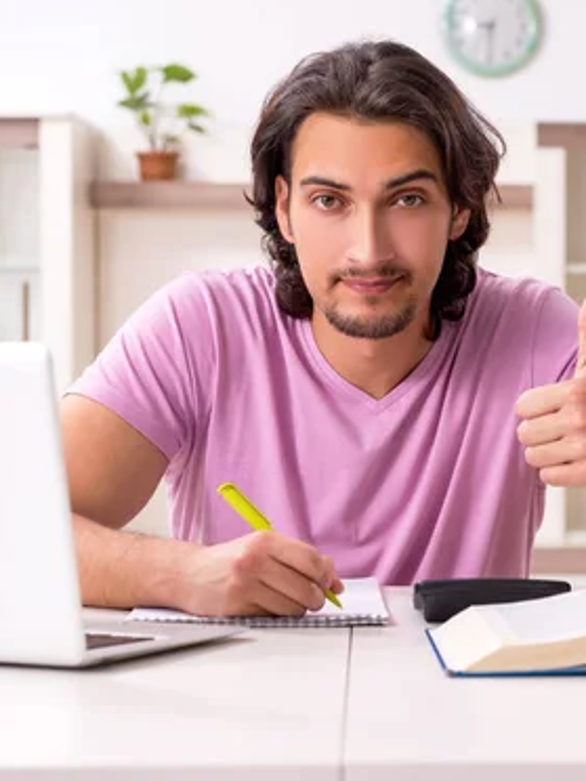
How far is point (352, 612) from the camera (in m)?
1.400
